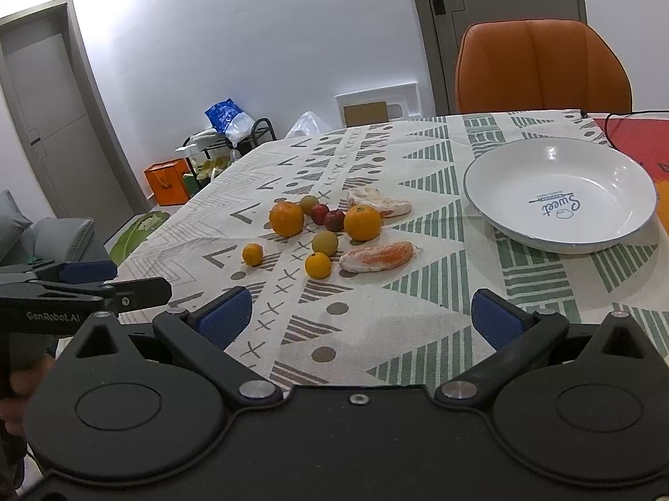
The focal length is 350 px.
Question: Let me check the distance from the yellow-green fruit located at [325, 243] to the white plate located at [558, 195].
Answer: 25.3 centimeters.

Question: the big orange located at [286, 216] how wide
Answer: 4.0 centimeters.

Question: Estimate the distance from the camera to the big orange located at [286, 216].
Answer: 38.0 centimeters.

